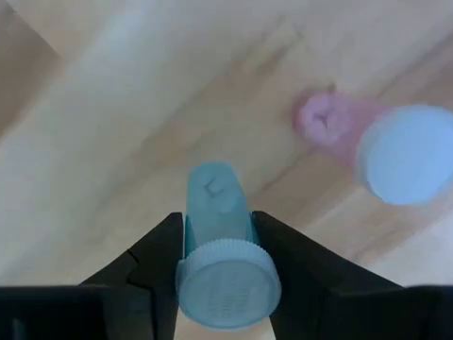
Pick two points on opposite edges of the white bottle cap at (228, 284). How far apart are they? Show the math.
Physical size ≈ 2.5 cm
Opposite edges: (176, 284), (279, 284)
Size in pixels = 279 − 176 = 103 px
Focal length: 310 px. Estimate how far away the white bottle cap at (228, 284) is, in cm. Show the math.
Depth = focal length × physical size / size in pixels = 310 × 2.5 / 103 = 7.5 cm
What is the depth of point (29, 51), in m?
0.131
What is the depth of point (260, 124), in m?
0.144
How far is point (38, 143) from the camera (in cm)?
14.5
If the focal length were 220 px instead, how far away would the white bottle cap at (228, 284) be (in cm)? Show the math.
Depth = focal length × physical size / size in pixels = 220 × 2.5 / 103 = 5.3 cm
